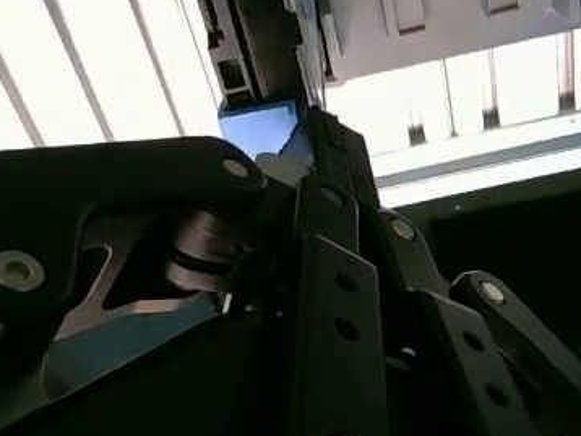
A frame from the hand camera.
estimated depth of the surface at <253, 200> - 4.5 in.
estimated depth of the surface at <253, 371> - 3.3 in.
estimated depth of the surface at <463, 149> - 13.8 in.
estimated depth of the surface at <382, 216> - 5.2 in.
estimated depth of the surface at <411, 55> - 12.3 in.
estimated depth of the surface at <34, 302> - 2.9 in.
